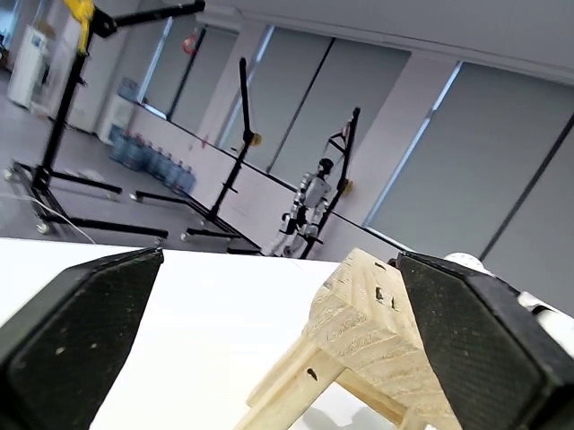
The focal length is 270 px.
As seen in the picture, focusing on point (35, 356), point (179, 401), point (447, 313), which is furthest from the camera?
point (179, 401)

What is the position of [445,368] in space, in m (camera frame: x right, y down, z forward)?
(0.040, 0.034, 0.069)

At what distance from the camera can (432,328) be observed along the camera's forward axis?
0.076m

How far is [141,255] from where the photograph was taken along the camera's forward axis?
87 millimetres

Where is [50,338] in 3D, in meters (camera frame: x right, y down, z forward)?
(-0.045, 0.020, 0.051)

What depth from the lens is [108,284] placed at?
0.228ft

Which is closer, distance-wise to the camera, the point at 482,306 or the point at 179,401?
the point at 482,306

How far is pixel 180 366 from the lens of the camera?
0.349m

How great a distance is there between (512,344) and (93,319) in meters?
0.089

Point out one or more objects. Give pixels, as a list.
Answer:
- crossbar (369, 392)

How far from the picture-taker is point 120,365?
3.03 inches

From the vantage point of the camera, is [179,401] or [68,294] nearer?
[68,294]

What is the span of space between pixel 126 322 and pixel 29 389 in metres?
0.033

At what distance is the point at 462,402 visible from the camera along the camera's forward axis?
0.204 feet

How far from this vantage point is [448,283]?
7.1 cm

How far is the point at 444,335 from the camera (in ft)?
0.233

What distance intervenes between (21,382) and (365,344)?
16.2 cm
